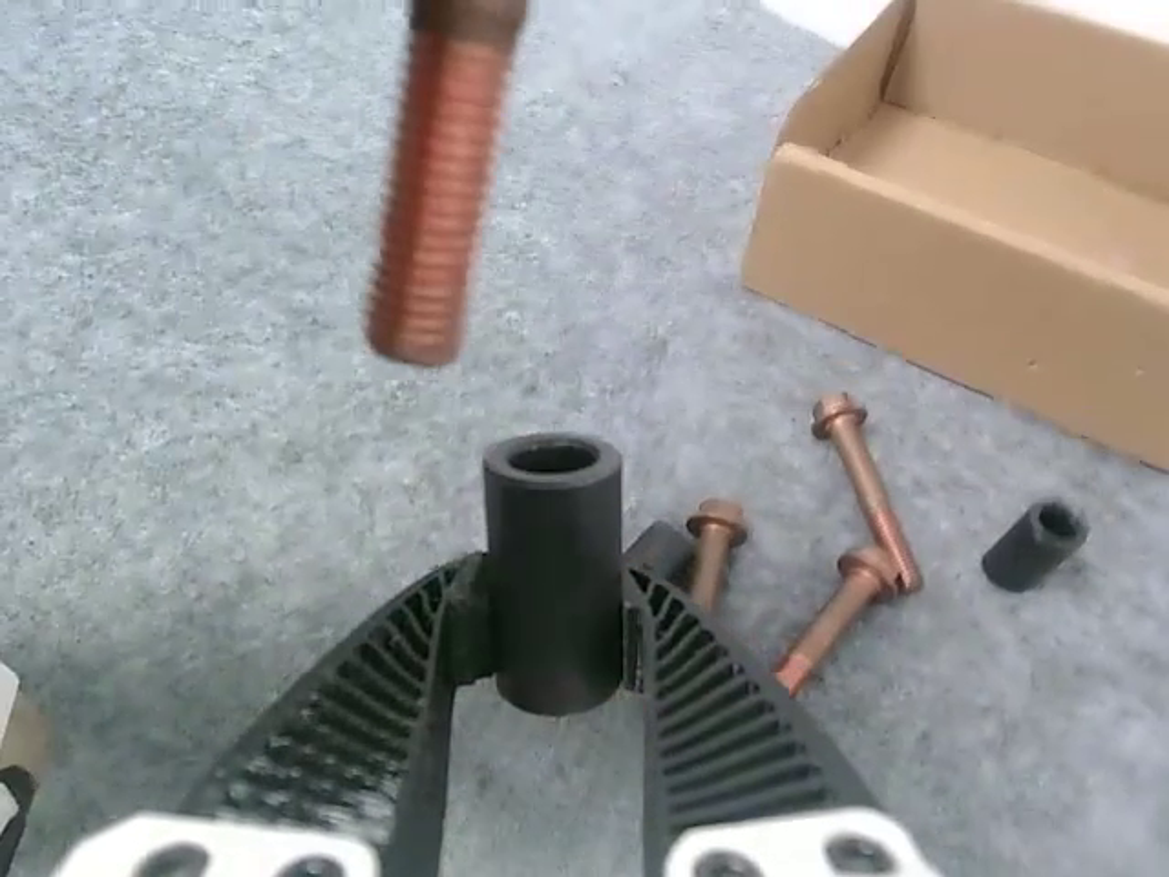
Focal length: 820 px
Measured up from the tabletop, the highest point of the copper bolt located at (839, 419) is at 1.5 cm.
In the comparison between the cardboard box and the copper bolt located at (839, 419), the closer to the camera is the copper bolt.
